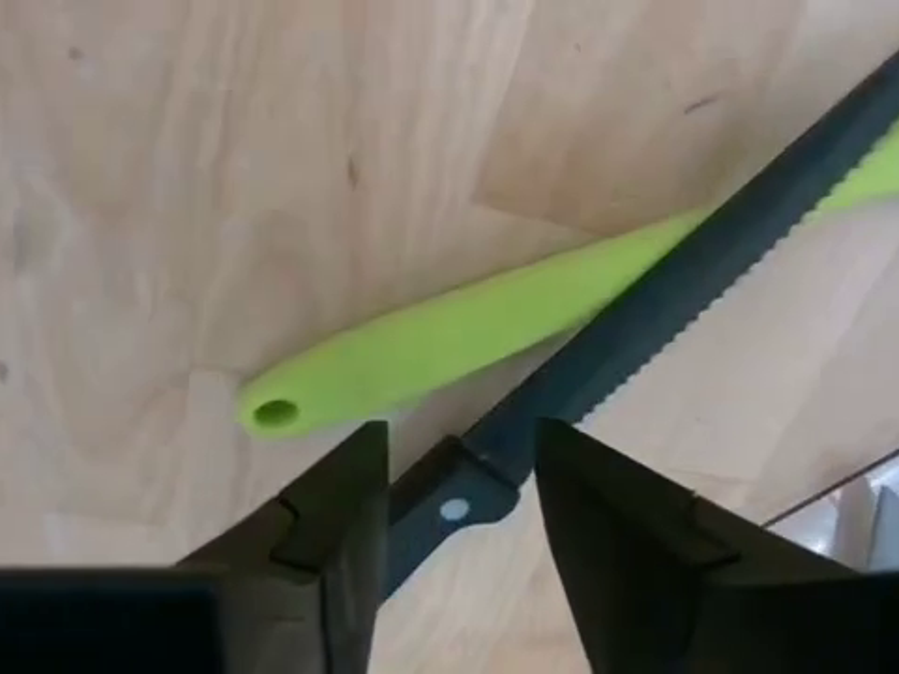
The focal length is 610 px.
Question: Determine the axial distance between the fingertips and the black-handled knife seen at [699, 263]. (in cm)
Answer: 0.8 cm

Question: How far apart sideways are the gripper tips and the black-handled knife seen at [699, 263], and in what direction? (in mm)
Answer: right: 42 mm

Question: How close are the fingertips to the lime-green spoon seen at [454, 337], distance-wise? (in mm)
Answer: 19 mm

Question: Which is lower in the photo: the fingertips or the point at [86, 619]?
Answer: the point at [86, 619]

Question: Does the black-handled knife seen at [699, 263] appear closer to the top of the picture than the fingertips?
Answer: yes

